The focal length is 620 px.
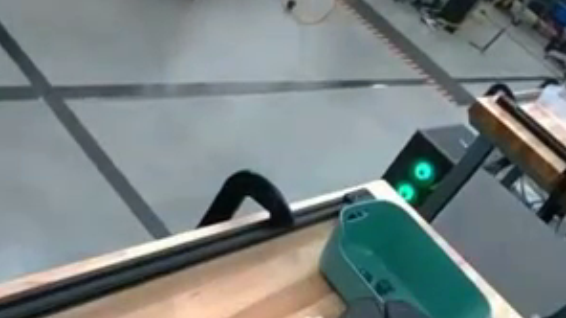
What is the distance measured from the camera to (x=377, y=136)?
3456 millimetres

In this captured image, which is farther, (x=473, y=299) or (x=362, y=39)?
(x=362, y=39)

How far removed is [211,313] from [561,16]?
528.1 cm

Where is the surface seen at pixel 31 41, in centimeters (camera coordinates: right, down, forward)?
(-95.6, -44.2, 250.1)

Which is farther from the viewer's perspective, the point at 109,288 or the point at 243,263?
the point at 243,263

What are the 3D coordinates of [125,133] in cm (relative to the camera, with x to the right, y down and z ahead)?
(-57.0, -8.8, 233.2)

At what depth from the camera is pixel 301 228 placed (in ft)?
2.65

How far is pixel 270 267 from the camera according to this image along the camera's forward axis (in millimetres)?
718

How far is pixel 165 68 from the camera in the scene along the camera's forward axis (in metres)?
2.88

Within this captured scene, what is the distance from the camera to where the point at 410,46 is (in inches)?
199.20

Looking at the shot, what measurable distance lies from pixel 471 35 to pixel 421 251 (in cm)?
550.6

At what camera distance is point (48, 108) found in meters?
2.21

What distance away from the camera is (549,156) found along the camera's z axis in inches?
68.37

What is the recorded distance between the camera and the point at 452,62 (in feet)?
17.18

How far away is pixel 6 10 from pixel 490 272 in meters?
2.08

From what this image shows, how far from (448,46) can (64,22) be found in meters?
3.67

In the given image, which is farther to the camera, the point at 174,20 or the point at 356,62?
the point at 356,62

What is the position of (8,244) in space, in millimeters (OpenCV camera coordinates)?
(-717, 227, 1664)

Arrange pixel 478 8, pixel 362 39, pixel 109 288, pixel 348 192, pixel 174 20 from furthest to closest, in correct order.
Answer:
1. pixel 478 8
2. pixel 362 39
3. pixel 174 20
4. pixel 348 192
5. pixel 109 288

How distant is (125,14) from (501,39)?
148.39 inches

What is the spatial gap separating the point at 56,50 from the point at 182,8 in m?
1.08

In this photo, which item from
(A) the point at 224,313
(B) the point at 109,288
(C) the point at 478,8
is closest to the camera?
(B) the point at 109,288

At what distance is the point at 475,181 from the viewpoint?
5.903ft
